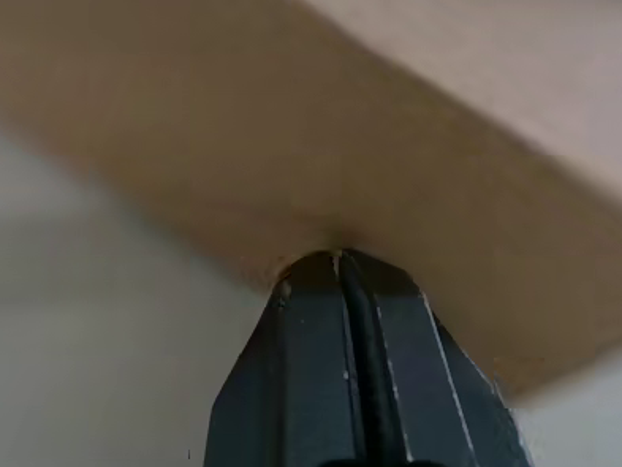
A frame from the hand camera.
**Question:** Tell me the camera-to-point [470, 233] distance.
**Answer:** Its depth is about 3.3 inches.

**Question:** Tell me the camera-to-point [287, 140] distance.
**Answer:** Its depth is about 3.3 inches.

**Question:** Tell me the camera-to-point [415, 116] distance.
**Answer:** Its depth is about 3.0 inches.

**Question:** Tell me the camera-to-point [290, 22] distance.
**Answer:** Its depth is about 2.8 inches.

